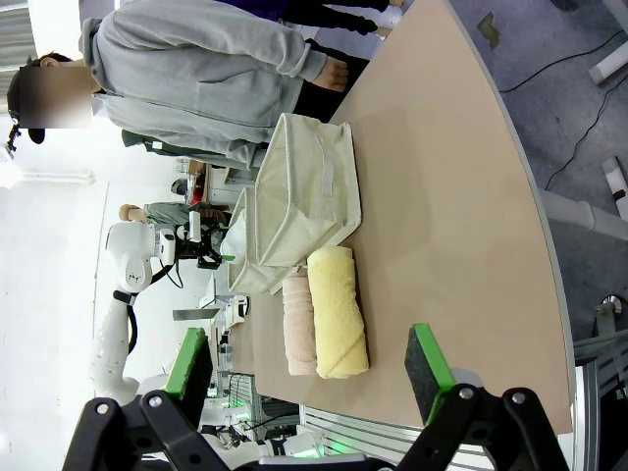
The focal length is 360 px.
[request] Depth estimate for the spot at (351,228), please. (in m) Roughly is fine.
[reply] 0.60 metres.
[request] Camera distance of the spot at (122,181)? (in m) Roughly is fine.
[reply] 5.19 metres.
[request] Along the camera's depth axis, how much farther is the spot at (321,159) than the spot at (373,401)? (in m) Roughly is fine.
[reply] 0.08 metres.
[request] Let me know how far beyond the spot at (415,294) the spot at (47,172) sits along the viewing direction. (in m) Roughly is fine.
[reply] 3.97 metres.
